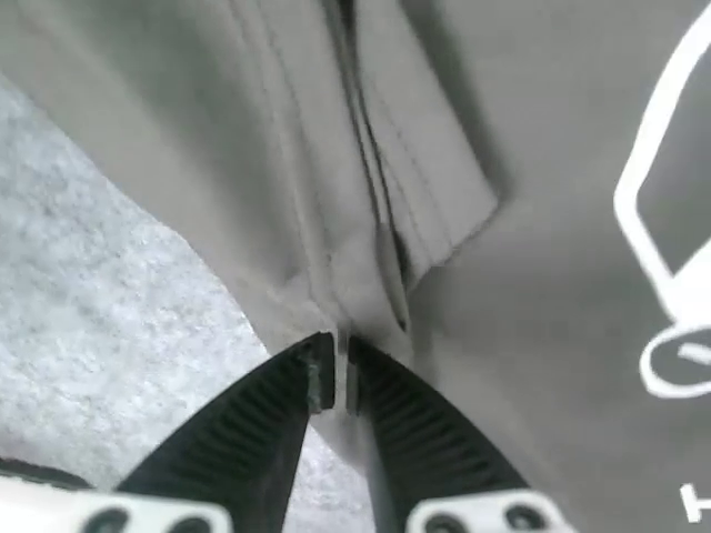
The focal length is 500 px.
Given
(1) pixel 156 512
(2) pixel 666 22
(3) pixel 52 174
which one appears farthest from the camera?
(3) pixel 52 174

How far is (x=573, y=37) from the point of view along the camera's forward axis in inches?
3.80

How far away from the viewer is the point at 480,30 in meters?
0.098

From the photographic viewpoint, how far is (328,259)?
0.428 feet

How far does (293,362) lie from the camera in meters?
0.117

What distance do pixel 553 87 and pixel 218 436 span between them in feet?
0.310

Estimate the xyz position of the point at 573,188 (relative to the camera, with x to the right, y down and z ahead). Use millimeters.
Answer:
(47, -18, 113)

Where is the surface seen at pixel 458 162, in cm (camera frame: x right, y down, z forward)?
(2.1, -2.4, 11.3)

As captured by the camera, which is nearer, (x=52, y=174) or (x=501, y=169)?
(x=501, y=169)

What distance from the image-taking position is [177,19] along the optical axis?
0.341 ft

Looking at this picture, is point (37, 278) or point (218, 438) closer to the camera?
point (218, 438)

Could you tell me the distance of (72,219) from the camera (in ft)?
0.467

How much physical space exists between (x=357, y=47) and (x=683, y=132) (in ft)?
0.228

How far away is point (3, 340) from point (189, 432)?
5.20 inches

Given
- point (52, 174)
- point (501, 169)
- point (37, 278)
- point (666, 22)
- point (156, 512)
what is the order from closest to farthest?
1. point (156, 512)
2. point (666, 22)
3. point (501, 169)
4. point (52, 174)
5. point (37, 278)

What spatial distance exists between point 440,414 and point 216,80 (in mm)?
87

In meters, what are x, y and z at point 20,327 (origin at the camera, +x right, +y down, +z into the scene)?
(-0.120, 0.021, 0.174)

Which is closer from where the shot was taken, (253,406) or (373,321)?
(253,406)

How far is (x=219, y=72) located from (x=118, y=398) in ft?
0.443

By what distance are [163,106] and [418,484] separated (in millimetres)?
95

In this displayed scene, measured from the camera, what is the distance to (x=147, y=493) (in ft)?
0.251

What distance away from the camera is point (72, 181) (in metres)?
0.135

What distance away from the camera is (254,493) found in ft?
0.268
